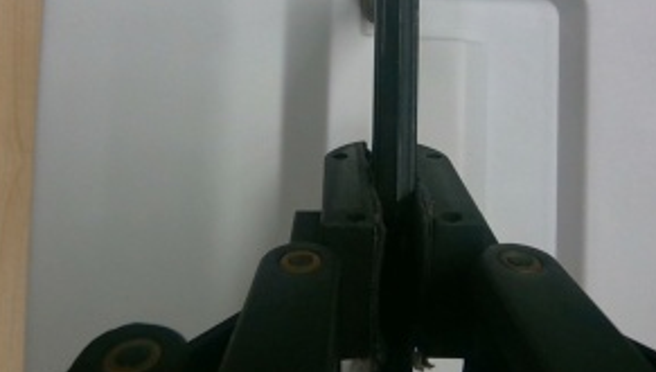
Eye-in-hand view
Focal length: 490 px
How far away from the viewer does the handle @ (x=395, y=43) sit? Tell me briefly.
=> About 0.091 m.
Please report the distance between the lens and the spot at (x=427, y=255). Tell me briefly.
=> 0.080 m from the camera.
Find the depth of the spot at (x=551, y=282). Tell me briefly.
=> Looks like 0.068 m.
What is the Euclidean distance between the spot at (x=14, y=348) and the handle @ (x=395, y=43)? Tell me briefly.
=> Best guess: 0.272 m.
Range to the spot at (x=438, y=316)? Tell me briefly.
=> About 0.081 m from the camera.
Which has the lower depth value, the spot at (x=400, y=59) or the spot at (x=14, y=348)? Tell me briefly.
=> The spot at (x=400, y=59) is closest.
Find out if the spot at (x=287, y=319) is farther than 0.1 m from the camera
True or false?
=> False
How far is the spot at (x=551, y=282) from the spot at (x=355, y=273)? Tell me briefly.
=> roughly 0.029 m
